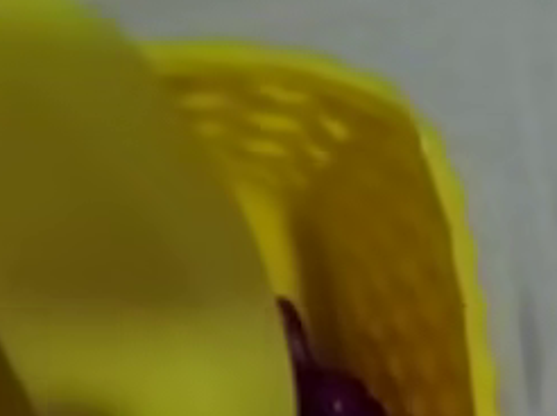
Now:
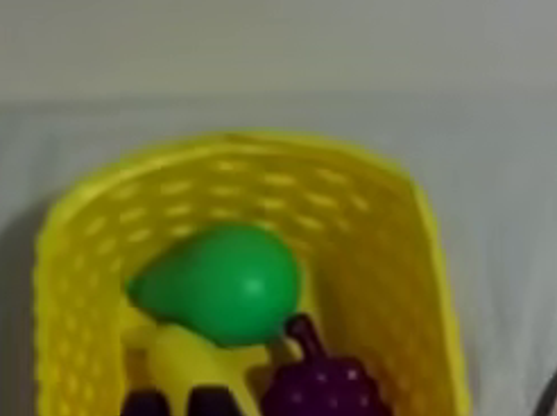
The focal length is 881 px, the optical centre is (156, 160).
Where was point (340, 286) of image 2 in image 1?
[325, 232]
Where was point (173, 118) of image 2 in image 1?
out of view
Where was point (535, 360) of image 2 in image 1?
out of view
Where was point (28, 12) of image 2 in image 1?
out of view
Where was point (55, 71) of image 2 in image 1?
out of view
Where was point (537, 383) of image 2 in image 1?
out of view
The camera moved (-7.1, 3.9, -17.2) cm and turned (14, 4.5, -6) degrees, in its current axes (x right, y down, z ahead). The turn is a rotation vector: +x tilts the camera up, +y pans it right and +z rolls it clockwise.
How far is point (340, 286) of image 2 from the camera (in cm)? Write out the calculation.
Same point in image 1: (325, 232)
Lens distortion: small
Without the rotation = (325, 232) rotated by (-14, -4.5, 6) degrees = (241, 470)
Shift in y = 470 - 286 = 184 px
Pixels from centre = 470 - 160 = 310 px
Depth = (focal length · move down - pixels from centre · move ahead) / shift = (881 · 3.9 - 310 · (-17.2)) / 184 = (3435.9 - (-5332)) / 184 = 8767.9 / 184 = 47.7 cm
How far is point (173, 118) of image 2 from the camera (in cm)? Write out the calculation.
Same point in image 1: out of view, so can't triangulate
Depth by eye ≈ 54.0 cm
